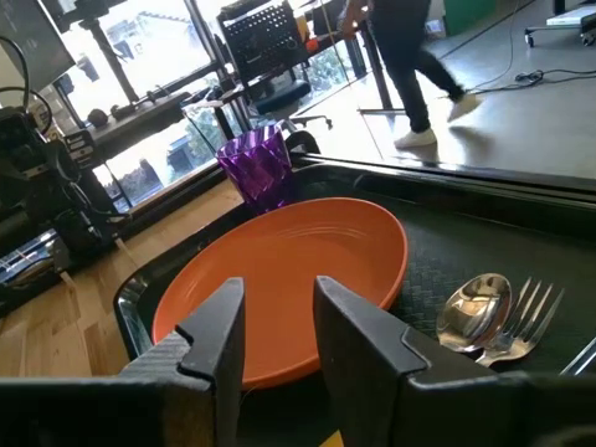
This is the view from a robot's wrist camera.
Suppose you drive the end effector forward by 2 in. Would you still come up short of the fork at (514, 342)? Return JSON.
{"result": true}
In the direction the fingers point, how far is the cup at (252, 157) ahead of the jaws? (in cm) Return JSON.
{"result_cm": 39.9}
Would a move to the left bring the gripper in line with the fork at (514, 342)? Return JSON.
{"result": false}
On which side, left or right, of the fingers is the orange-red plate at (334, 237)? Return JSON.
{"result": "right"}
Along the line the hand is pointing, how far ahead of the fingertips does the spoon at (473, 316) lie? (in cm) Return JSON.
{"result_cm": 13.1}
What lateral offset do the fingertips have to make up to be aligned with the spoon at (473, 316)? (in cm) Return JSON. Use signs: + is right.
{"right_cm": 14.1}
